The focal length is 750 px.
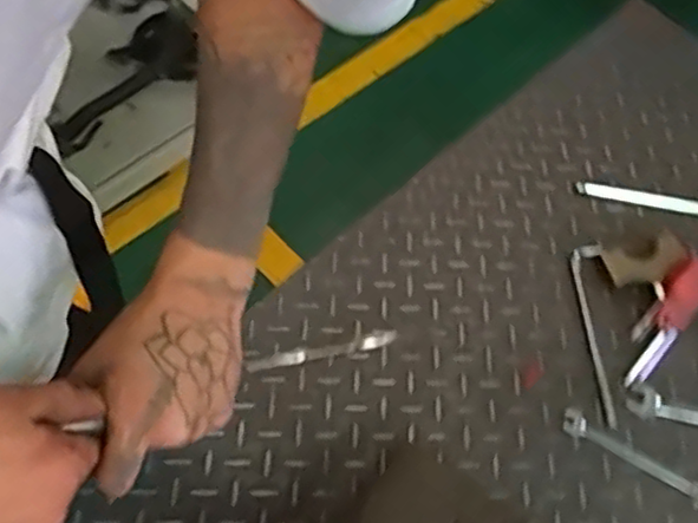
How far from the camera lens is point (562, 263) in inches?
33.48

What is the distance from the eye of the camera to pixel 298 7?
0.41 meters

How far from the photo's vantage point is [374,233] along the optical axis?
0.84m

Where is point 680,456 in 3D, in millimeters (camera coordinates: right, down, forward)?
(331, 194, 743)

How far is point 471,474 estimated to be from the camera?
0.72 meters

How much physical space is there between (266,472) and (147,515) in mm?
113

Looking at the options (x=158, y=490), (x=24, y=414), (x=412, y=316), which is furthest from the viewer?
(x=412, y=316)

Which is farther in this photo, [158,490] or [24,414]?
[158,490]

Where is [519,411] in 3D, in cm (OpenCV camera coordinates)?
(17.3, 15.2, 76.0)

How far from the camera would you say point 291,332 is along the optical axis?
0.78 meters

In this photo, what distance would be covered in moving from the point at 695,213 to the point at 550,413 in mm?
323

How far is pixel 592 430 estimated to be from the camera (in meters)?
0.75

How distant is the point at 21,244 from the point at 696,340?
2.211ft

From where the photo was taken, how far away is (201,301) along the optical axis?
43.6 cm

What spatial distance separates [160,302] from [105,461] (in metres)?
0.09

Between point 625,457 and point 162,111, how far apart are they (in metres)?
1.26

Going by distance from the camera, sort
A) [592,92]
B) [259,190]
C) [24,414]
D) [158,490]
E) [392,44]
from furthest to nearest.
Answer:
[392,44]
[592,92]
[158,490]
[259,190]
[24,414]

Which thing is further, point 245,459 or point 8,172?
point 245,459

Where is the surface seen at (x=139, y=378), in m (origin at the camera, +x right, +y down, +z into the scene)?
(-0.112, 0.063, 0.403)

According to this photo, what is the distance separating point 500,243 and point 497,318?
0.10m

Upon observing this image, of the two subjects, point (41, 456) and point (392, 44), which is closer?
point (41, 456)

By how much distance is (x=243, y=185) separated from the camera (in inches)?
17.05

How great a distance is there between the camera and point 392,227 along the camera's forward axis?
85.1 cm
